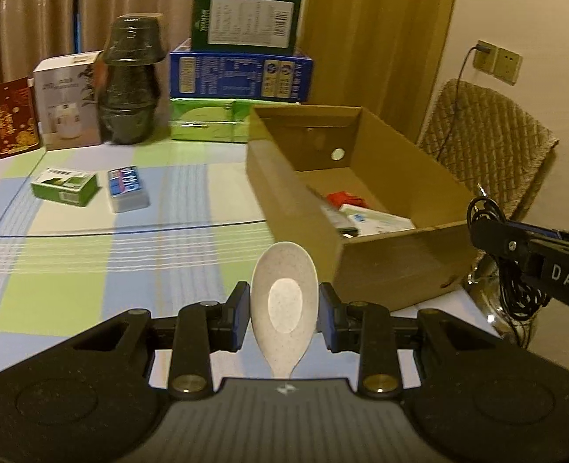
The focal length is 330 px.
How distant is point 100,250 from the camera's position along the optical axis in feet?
1.23

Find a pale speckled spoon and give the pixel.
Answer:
(284, 300)

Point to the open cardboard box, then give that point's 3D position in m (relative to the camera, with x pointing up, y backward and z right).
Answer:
(292, 186), at (0.046, -0.332, 0.008)

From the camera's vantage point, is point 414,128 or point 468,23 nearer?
point 468,23

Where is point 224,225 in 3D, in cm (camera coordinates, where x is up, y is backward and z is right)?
(0.8, -44.9, -8.3)

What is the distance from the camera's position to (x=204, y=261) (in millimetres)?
390

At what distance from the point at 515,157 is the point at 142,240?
796 millimetres

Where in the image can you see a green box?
(65, 186)

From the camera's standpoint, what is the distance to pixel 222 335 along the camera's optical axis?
0.10 m

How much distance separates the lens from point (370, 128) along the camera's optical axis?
525mm

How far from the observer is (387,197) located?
20.22 inches

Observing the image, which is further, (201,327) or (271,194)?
(271,194)

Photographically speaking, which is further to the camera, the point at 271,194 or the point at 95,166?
the point at 95,166

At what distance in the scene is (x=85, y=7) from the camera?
98.4 centimetres

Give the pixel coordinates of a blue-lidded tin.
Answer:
[128, 188]

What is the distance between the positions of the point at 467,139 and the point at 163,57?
77.3cm

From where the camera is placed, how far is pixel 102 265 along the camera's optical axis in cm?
35.6

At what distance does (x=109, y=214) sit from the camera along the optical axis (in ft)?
1.41

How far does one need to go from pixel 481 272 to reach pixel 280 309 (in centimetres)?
78.7

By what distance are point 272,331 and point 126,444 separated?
100mm

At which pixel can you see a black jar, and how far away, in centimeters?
(131, 102), 52.5 centimeters

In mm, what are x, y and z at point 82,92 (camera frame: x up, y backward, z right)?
(253, -490, -381)
